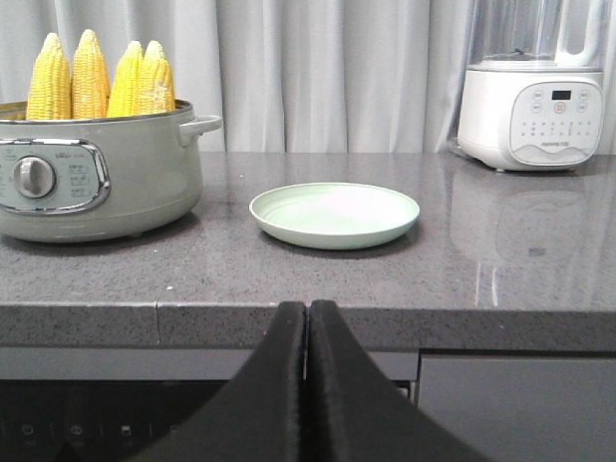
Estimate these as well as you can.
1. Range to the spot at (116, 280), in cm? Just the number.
46.1
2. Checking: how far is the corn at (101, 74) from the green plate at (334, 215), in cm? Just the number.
35.3
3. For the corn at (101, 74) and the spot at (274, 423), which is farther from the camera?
corn at (101, 74)
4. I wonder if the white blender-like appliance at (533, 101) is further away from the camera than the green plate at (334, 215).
yes
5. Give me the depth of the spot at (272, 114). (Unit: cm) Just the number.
99.1
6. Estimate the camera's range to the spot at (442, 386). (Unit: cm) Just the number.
45.5
